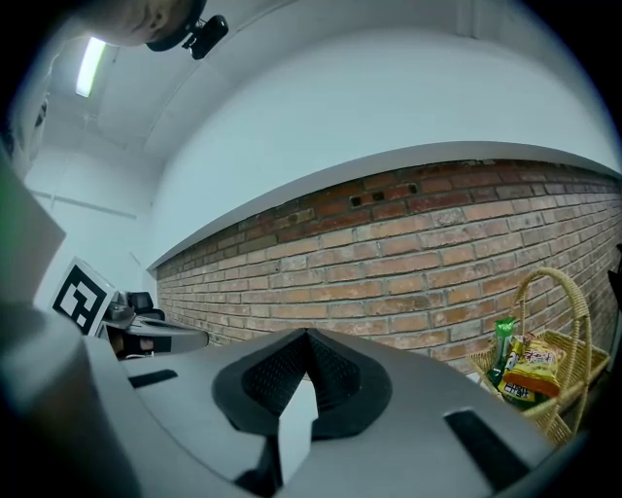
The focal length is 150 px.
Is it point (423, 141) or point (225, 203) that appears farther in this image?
point (225, 203)

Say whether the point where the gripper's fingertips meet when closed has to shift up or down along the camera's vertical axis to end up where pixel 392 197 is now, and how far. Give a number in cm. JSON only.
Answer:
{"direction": "up", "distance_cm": 23.9}

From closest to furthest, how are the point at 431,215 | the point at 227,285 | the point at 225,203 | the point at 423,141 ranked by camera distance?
the point at 423,141
the point at 431,215
the point at 225,203
the point at 227,285

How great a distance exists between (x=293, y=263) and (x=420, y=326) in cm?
46.7

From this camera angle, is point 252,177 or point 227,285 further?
point 227,285

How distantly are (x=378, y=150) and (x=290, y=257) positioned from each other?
1.461 feet

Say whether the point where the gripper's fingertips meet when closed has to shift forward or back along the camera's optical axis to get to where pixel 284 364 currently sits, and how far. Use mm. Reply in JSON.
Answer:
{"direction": "back", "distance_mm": 29}

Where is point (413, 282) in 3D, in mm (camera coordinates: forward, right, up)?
(374, 303, -80)

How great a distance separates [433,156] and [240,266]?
0.845 meters

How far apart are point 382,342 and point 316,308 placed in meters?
0.238

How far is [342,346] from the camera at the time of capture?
0.077 meters

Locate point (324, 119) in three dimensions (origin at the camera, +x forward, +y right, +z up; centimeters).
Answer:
(39.3, 4.9, 46.1)

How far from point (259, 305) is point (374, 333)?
0.452 meters

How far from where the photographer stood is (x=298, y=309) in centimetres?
50.9

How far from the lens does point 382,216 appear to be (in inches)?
17.02

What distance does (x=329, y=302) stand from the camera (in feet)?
1.535

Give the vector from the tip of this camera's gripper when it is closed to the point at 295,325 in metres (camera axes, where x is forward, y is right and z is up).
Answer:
(0.399, -0.043, -0.203)

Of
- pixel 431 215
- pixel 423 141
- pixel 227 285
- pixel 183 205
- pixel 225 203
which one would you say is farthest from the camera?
pixel 183 205

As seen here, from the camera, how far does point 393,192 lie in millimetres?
424

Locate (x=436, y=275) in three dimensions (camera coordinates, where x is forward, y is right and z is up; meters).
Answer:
(0.348, 0.369, -0.060)

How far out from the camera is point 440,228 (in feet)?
1.164

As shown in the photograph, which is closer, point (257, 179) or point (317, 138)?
point (317, 138)

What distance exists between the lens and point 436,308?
33.5cm

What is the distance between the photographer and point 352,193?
0.479 metres

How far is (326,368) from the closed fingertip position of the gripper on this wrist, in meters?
0.037

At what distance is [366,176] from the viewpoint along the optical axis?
0.462 meters

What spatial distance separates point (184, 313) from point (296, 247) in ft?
3.579
